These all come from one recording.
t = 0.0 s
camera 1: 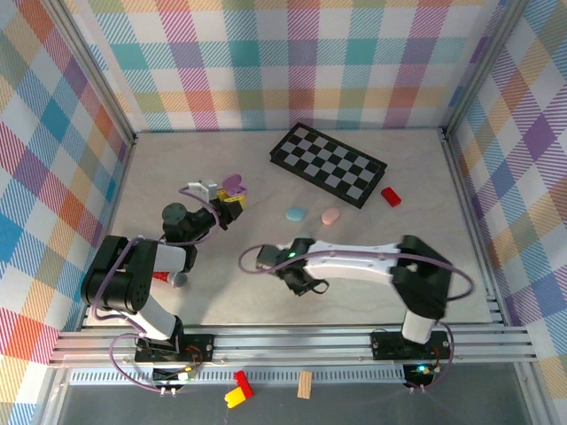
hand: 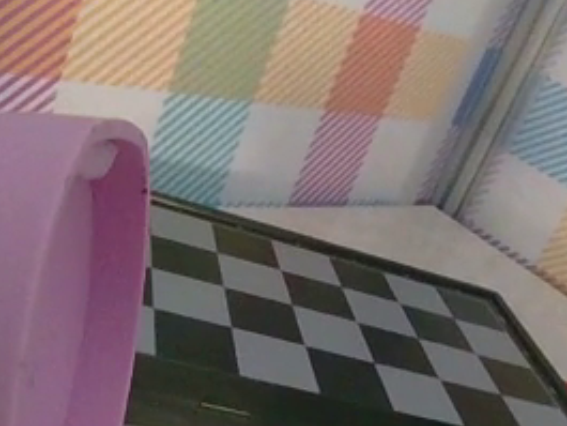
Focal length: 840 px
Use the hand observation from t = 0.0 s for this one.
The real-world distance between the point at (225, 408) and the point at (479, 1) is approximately 57 cm.
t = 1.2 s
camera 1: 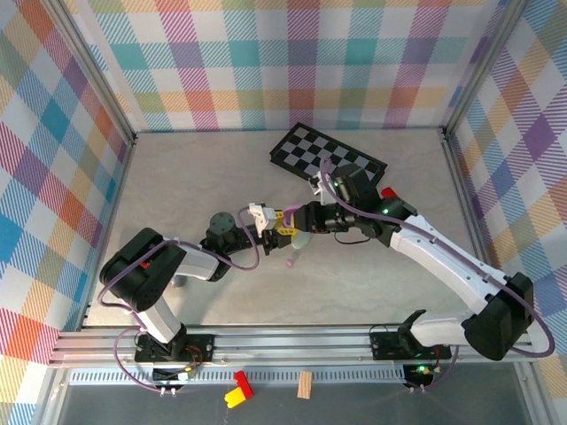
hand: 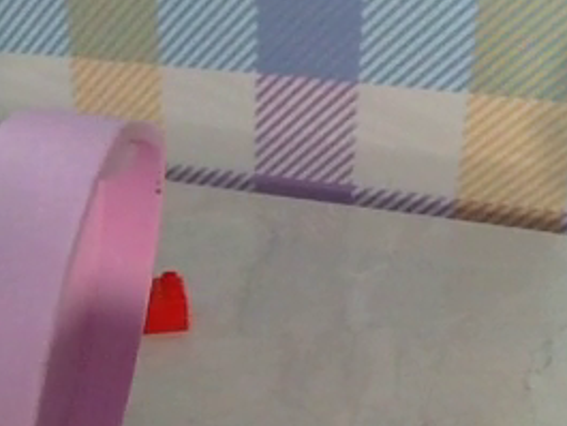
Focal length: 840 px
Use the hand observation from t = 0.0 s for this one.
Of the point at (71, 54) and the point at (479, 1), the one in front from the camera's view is the point at (71, 54).
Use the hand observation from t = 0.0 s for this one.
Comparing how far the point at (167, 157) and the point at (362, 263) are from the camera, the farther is the point at (167, 157).
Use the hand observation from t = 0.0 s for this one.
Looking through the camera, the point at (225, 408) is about 38 cm away.
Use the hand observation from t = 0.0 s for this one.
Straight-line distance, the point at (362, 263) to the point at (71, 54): 23 cm.
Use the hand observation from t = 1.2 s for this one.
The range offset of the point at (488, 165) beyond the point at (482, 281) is 15 cm.
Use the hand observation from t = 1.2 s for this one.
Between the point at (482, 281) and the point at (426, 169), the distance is 19 cm.
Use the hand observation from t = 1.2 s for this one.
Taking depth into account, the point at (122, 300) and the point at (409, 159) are 62 cm apart.
